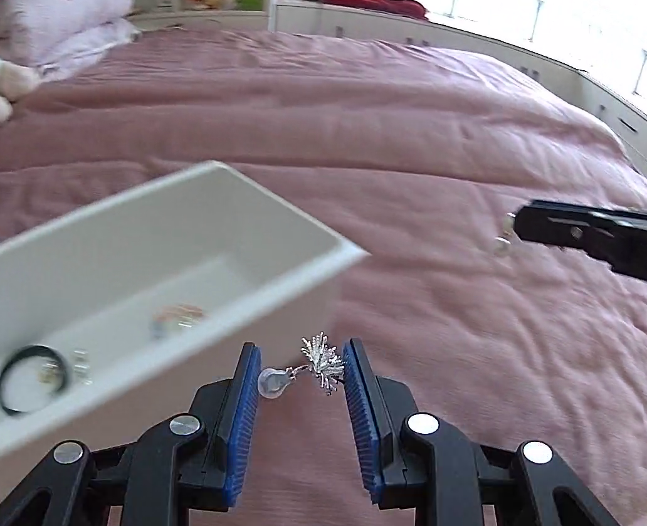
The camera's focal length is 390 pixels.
From this vantage point, how far off is pixel (444, 11) in m? No need to be exact.
Approximately 2.04 m.

Camera distance of pixel (340, 308) in m? No need to be exact.
It's about 0.33 m away.

Between pixel (508, 147) and pixel (247, 207), which is further from where the shot was taken?
I'd go with pixel (508, 147).

which is deeper pixel (443, 124) or pixel (160, 246)
Pixel (443, 124) is farther.

the camera and pixel (483, 404) less than 0.42 m apart?
Yes.

Estimate, in the real 3D scene, the distance from pixel (340, 308) to pixel (160, 246). Report lengths in m. No need to be exact.
Somewhere around 0.17 m.

